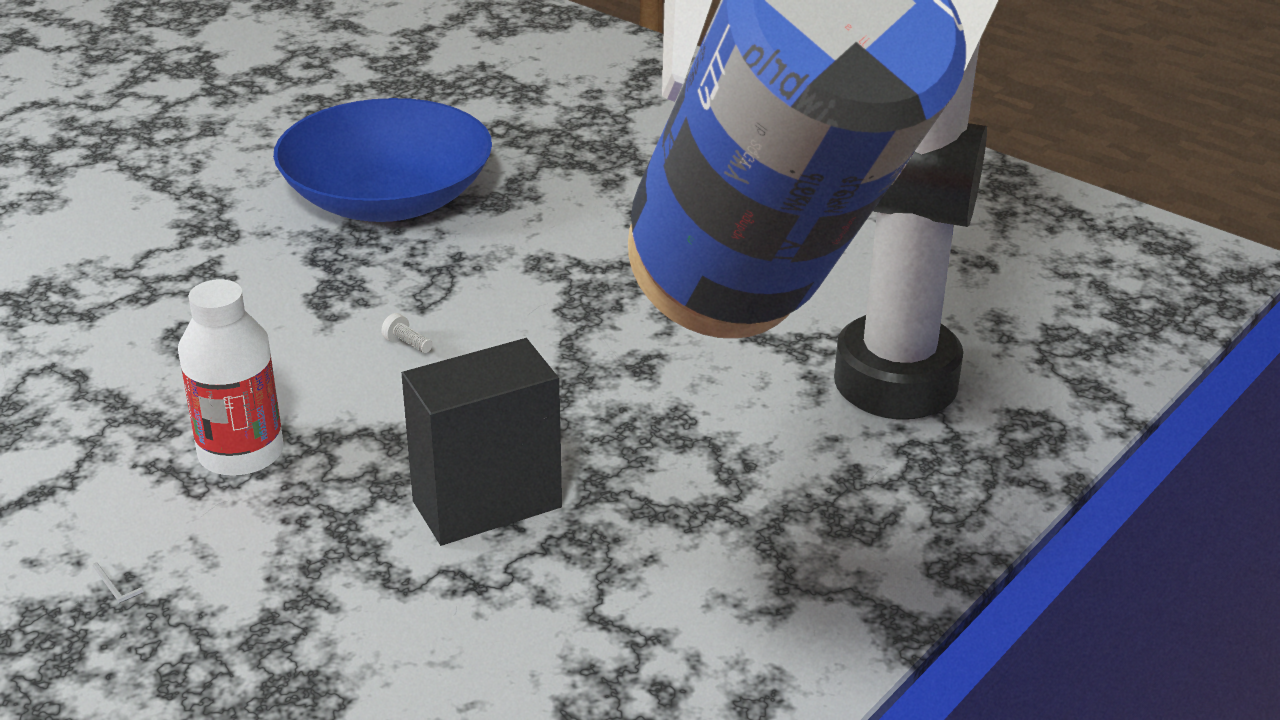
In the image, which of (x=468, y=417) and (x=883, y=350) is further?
(x=883, y=350)

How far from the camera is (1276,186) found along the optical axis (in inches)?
101.52

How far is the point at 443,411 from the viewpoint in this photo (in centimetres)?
90.1

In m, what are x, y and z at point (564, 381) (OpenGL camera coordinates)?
(-0.049, -0.014, -1.085)

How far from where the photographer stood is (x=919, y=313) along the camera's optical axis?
1.024m

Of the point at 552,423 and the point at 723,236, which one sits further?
the point at 552,423

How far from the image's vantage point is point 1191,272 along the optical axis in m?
1.202

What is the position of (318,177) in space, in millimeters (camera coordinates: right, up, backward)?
(-247, 140, -1281)

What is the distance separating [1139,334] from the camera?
1136 mm

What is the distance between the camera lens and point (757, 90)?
0.479 metres

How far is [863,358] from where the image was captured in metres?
1.048

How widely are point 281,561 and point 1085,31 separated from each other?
8.019 feet

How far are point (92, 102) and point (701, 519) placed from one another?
72.8 centimetres

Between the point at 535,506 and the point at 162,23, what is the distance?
79.0 centimetres

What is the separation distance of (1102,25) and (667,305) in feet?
8.799

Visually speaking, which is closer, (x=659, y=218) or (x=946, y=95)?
(x=946, y=95)

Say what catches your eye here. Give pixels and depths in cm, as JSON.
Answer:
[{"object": "box", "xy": [483, 439], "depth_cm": 92.4}, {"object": "hex key", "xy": [113, 587], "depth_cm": 91.8}]

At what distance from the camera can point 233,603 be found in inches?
35.93
